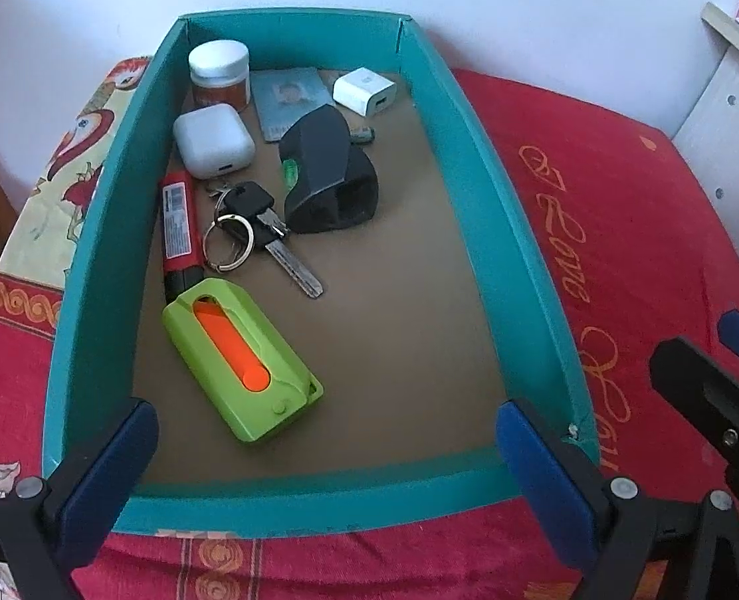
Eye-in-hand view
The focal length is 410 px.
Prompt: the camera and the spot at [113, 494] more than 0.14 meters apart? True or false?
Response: False.

